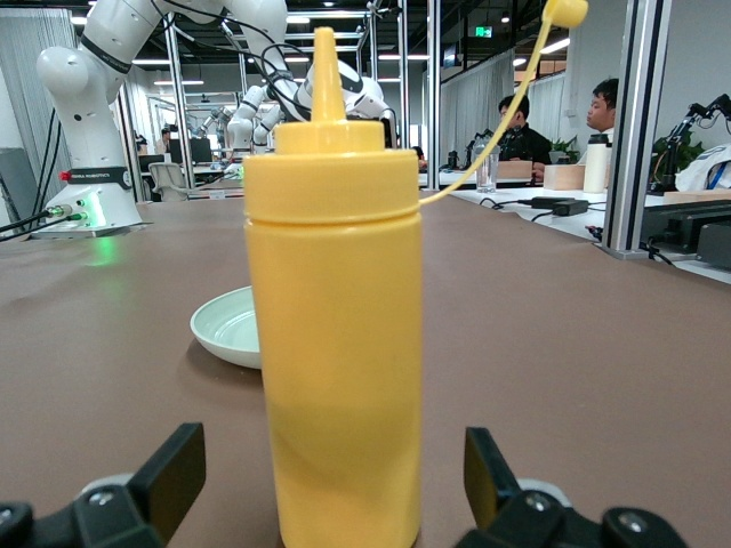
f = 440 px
> Is the spot at pixel 105,473 further back in the scene than the spot at pixel 29,344?
A) No B) Yes
A
> What's the distance to the spot at pixel 143,449 from the camera position?
A) 0.256m B) 0.170m
A
> Checking: how far is the spot at pixel 318,379 from my camera right now?
A) 0.298m B) 1.254m C) 0.612m D) 0.146m
D
> How far does the camera sit from the spot at pixel 308,161?
A) 0.126m B) 0.266m
A
> The spot at pixel 143,449 from the spot at pixel 105,473, distance?
A) 0.066m B) 0.023m C) 0.039m
B
> Depth to the spot at pixel 323,156, please.
A) 0.069m B) 0.126m
B
